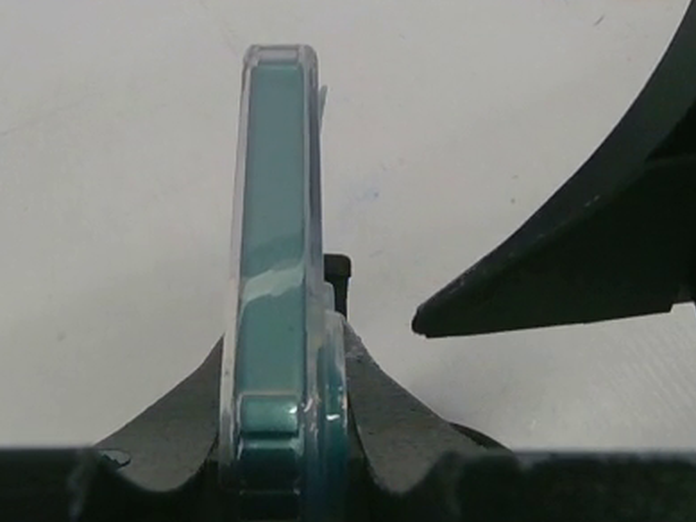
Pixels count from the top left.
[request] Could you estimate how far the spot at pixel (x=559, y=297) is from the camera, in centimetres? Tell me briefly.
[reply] I'd say 20.2 cm.
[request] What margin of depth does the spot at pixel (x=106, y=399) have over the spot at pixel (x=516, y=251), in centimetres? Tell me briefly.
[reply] Roughly 14.7 cm.
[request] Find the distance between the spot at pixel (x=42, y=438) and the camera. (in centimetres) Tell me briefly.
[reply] Around 32.5 cm.
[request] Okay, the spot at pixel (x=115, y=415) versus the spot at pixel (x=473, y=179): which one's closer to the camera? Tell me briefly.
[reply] The spot at pixel (x=115, y=415).
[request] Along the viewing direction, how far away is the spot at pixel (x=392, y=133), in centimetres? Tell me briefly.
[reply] Maybe 42.0 cm.
